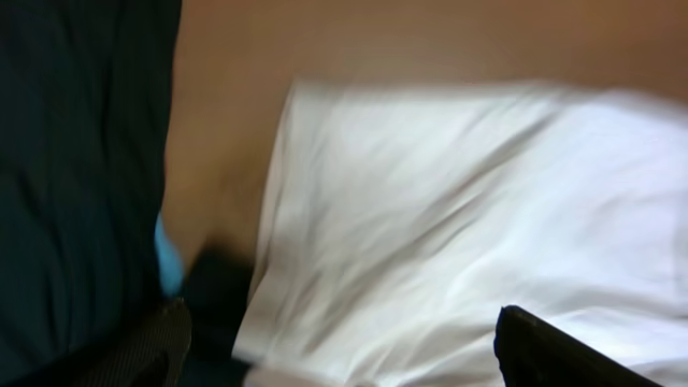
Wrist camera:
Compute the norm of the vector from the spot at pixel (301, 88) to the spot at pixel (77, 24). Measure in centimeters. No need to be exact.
19 cm
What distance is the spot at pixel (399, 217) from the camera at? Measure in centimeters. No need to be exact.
33 cm
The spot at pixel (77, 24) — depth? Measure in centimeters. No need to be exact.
28 cm
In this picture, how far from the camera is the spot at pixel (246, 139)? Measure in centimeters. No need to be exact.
32 cm
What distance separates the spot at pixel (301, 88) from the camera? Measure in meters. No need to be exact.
0.32 m
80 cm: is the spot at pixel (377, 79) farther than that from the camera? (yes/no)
No
